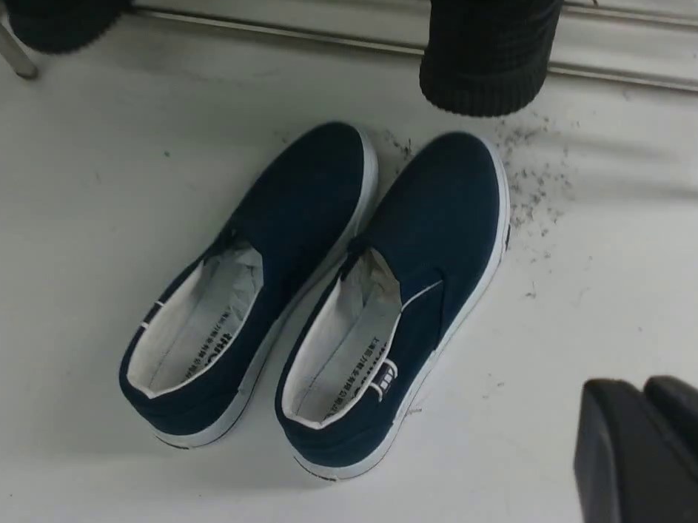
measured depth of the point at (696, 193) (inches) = 20.0
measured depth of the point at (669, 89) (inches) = 18.6
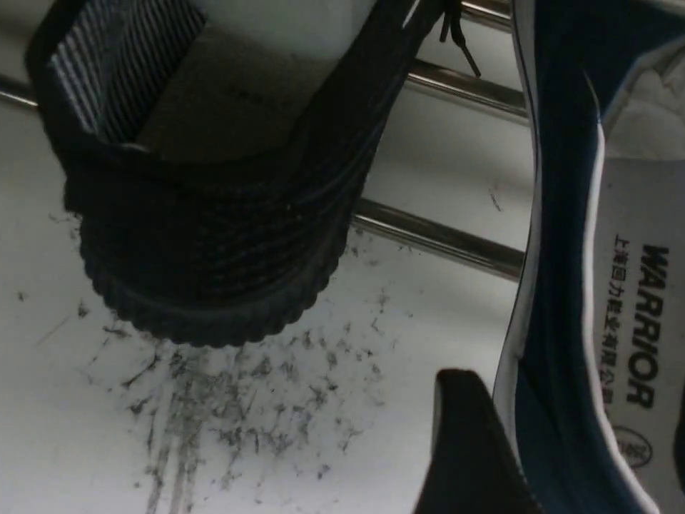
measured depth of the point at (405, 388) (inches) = 11.5
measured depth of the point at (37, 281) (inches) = 11.7
